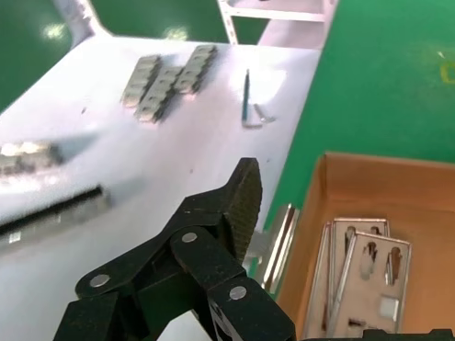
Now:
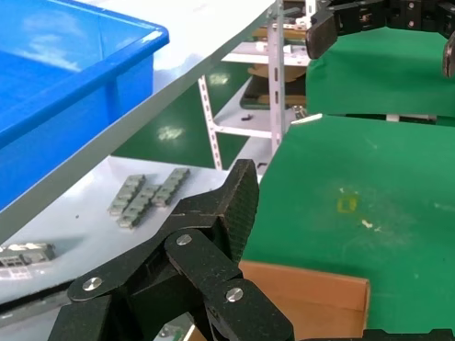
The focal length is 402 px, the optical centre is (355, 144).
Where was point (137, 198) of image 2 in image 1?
[155, 84]
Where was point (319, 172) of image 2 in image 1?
[403, 33]
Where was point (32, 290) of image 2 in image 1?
[42, 205]
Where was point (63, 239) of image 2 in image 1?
[71, 139]
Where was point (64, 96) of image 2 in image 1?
out of view
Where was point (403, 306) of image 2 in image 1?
out of view
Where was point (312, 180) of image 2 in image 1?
[396, 44]
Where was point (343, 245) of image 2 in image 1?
out of view
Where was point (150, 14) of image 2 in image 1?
out of view
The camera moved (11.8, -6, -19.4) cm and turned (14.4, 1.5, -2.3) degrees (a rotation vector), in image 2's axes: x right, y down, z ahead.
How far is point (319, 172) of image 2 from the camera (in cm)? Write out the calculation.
Match in image 1: (403, 33)
Lens distortion: small
Corrected for the turn = (403, 33) rotated by (-14.4, -1.5, 2.3) degrees = (393, 139)
Shift in x = 393 - 319 = 74 px
Pixels from centre = 393 - 355 = 38 px
Depth = (focal length * move right - pixels from centre * move ahead) / shift = (402 * 11.8 - 38 * (-19.4)) / 74 = (4743.6 - (-737.2)) / 74 = 5480.8 / 74 = 74.1 cm
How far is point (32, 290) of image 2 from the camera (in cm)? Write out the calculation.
Match in image 1: (42, 205)
Lens distortion: small
Corrected for the turn = (42, 205) rotated by (-14.4, -1.5, 2.3) degrees = (-3, 303)
Shift in x = -3 - 32 = -35 px
Pixels from centre = -3 - 355 = -358 px
Depth = (focal length * move right - pixels from centre * move ahead) / shift = (402 * 11.8 - (-358) * (-19.4)) / (-35) = (4743.6 - 6945.2) / (-35) = -2201.6 / (-35) = 62.9 cm
